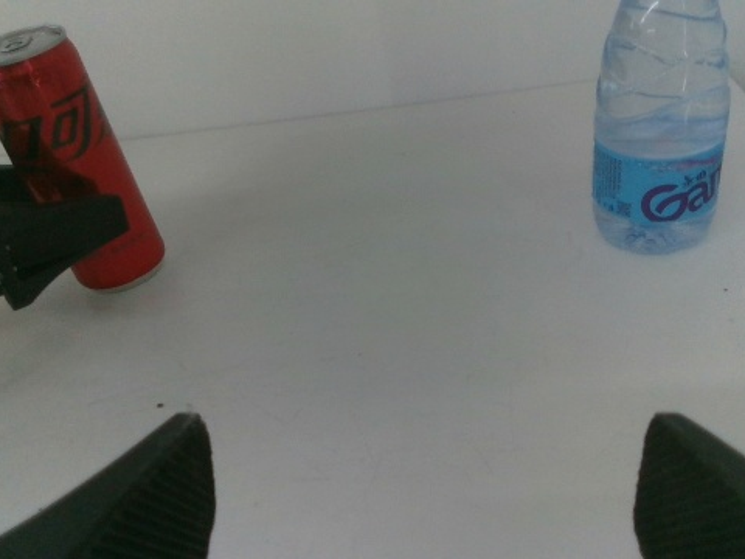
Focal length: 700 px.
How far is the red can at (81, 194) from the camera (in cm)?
38.5
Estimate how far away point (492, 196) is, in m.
0.468
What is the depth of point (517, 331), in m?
0.361
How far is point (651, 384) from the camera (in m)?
0.322
